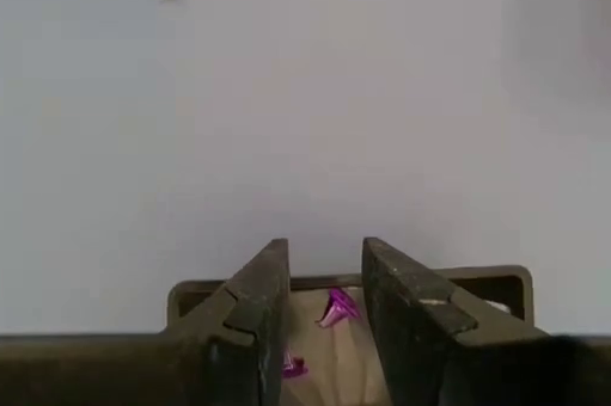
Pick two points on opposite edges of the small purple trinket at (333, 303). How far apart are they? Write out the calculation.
Physical size ≈ 1.7 cm
Edges: (329, 291), (339, 321)
Size in the image = √((339 − 329)² + (321 − 291)²) = 32 px
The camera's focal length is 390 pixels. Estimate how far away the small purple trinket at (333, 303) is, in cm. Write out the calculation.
Depth = focal length × physical size ÷ size in the image = 390 × 1.7 ÷ 32 = 20.7 cm
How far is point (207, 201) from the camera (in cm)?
20.3
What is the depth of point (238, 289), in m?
0.074
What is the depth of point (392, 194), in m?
0.215
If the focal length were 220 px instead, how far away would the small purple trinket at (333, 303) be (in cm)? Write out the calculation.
Depth = focal length × physical size ÷ size in the image = 220 × 1.7 ÷ 32 = 11.7 cm
